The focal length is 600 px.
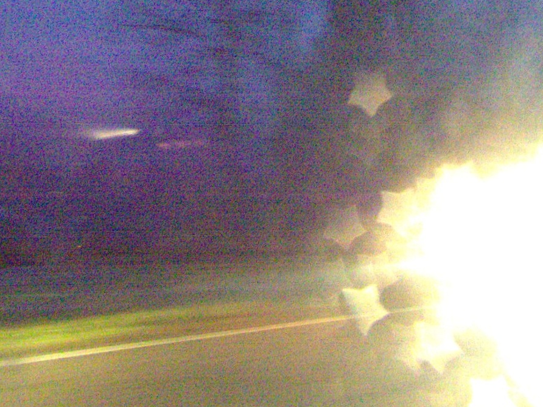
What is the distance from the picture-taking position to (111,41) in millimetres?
17684

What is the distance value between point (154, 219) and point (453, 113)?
29.5ft

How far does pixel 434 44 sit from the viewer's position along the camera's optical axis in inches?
599

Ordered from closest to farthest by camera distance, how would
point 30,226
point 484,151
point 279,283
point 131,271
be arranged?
1. point 279,283
2. point 131,271
3. point 30,226
4. point 484,151

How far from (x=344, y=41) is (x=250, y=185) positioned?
5432mm

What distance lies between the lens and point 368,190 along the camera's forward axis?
50.8 m

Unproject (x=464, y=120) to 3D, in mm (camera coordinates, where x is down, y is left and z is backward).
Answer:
(-2017, -4890, -14919)

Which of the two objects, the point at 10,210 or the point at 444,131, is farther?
the point at 444,131

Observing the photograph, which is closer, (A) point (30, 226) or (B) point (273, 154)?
(A) point (30, 226)

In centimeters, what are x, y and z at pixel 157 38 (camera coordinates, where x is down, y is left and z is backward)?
(-525, 373, -1972)

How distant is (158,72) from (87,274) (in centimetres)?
794

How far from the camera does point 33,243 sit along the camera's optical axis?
1572 cm

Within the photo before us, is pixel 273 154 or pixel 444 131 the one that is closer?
pixel 273 154

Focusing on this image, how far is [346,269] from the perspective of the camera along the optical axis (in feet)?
36.5

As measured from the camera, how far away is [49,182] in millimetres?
29047

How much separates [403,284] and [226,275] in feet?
11.7

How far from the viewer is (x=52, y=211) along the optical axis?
29.2m

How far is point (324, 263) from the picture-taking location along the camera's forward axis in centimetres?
1197

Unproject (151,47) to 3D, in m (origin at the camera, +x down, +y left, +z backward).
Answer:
(-5.13, 4.12, -20.50)

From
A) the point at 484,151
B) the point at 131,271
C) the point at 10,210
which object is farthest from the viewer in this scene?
the point at 484,151

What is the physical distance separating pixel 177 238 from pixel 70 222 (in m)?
2.95

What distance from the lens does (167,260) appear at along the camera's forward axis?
13538mm

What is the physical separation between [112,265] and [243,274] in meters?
3.61
